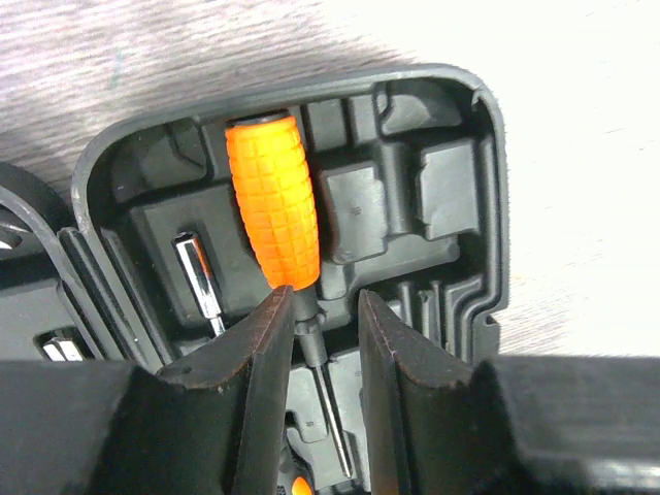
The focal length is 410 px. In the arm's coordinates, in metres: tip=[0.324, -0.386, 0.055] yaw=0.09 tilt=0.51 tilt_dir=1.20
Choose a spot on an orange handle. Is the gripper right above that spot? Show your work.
Orange handle: pixel (266, 152)
Spot straight below the gripper: (318, 282)
Error right in the picture ≈ -0.018 m
Error up in the picture ≈ 0.052 m
Picture right, in the arm's axes = (cos(yaw), sin(yaw)) = (cos(0.09), sin(0.09)) = (0.996, 0.090)
Picture up, in the arm's axes = (-sin(yaw), cos(yaw)) = (-0.090, 0.996)
Move = error right * picture right + error up * picture up = -0.018 * (0.996, 0.090) + 0.052 * (-0.090, 0.996) = (-0.023, 0.050) m
New position = tip + move = (0.324, -0.386) + (-0.023, 0.050) = (0.301, -0.336) m
Length of the move = sqrt((-0.023)^2 + 0.050^2) = 0.055 m
Lined up (within 0.02 m)? 0.055 >= 0.02, so no
